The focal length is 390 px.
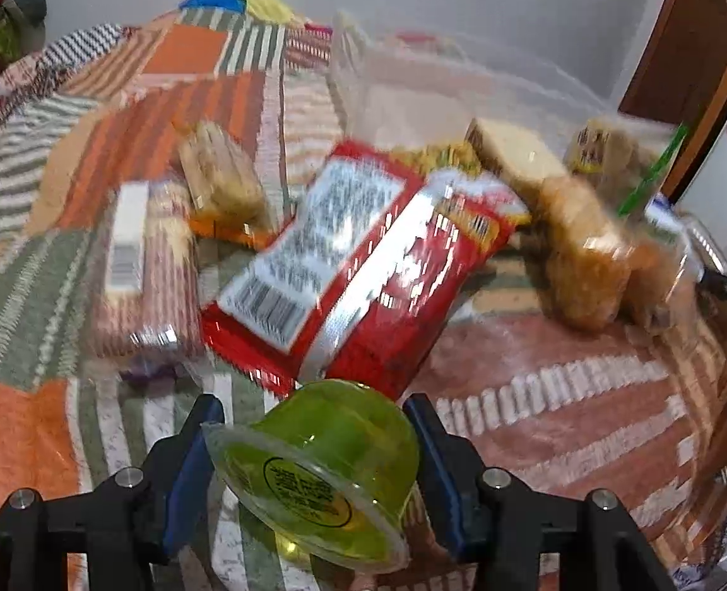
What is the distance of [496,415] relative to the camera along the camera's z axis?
14.7cm

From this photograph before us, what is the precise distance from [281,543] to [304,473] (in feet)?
0.208

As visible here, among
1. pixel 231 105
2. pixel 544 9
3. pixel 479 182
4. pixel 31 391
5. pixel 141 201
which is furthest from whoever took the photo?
pixel 544 9

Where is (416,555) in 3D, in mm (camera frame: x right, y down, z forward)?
(22, 92, 115)

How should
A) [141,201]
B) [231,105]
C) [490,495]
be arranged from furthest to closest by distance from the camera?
[231,105]
[141,201]
[490,495]

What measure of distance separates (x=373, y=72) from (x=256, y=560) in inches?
10.37

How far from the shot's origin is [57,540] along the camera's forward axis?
0.048 meters

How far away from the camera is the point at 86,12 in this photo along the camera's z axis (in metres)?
0.955

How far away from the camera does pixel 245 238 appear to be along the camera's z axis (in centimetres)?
19.5

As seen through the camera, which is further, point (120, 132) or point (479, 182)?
point (120, 132)

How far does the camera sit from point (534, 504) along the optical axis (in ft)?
0.222

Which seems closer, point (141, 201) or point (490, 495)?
point (490, 495)

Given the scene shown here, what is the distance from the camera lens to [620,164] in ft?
0.607

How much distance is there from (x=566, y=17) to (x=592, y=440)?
7.179 feet

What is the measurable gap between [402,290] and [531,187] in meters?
0.114

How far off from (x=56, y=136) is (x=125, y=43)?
0.390m

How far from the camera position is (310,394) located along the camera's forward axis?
9.3cm

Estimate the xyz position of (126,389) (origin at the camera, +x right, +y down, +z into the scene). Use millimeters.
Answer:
(-98, 40, 137)

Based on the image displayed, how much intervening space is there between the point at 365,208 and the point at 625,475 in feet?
0.555

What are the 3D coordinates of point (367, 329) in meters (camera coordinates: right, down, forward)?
(0.002, 0.013, 0.144)

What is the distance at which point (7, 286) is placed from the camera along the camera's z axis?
166mm

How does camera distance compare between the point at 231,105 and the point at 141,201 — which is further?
the point at 231,105

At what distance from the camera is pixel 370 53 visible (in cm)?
20.9
